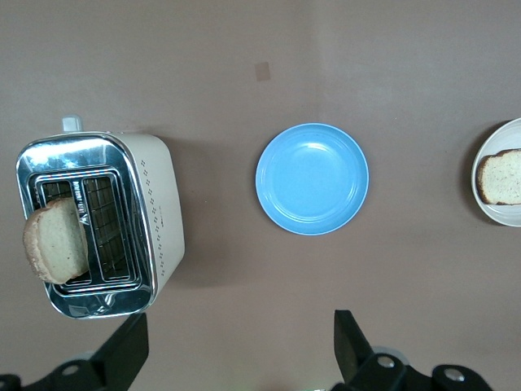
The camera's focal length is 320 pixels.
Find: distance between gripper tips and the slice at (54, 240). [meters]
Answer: 0.328 meters
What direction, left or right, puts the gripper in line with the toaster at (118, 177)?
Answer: Left
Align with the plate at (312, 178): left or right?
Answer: Right
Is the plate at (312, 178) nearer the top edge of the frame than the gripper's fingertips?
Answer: Yes
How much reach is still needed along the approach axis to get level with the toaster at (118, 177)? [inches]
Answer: 9.2 inches
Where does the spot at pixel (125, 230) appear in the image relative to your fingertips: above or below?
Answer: Above
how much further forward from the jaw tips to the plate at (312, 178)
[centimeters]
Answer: 40.9 centimeters
